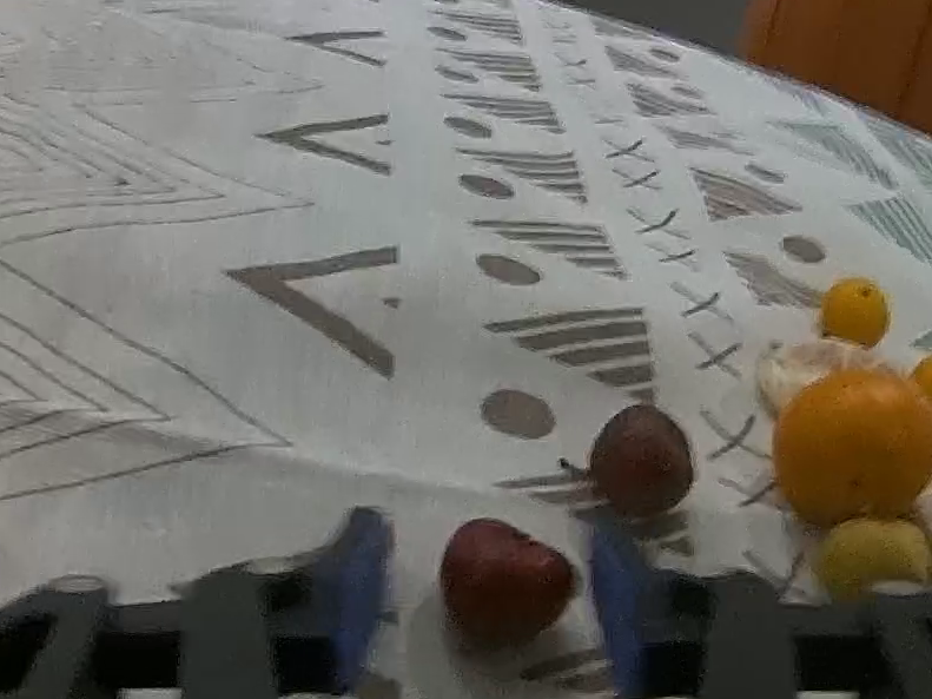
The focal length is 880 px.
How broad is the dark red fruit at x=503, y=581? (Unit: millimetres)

It's about 23 millimetres across.

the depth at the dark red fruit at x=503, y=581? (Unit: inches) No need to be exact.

Roughly 6 inches from the viewpoint.

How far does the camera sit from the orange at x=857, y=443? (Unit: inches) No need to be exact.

About 8 inches.

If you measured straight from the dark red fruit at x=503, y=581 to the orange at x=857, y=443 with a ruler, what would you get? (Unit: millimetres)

My estimate is 100 millimetres.

